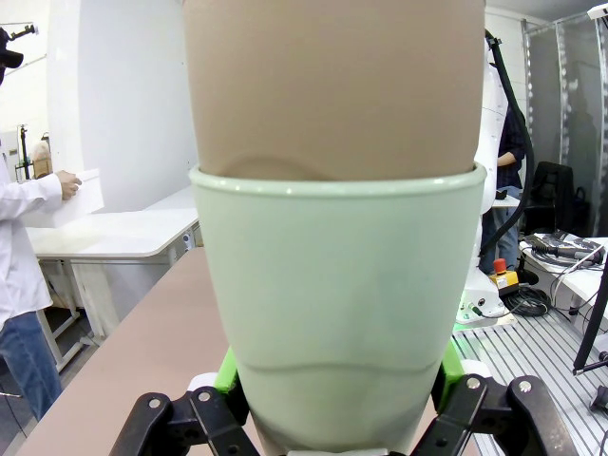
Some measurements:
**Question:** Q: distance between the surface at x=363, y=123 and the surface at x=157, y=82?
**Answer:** 3103 millimeters

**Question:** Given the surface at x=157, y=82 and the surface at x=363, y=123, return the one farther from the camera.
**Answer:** the surface at x=157, y=82

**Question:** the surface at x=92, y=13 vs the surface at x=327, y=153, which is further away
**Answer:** the surface at x=92, y=13

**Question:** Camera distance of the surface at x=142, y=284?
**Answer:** 2244 millimeters

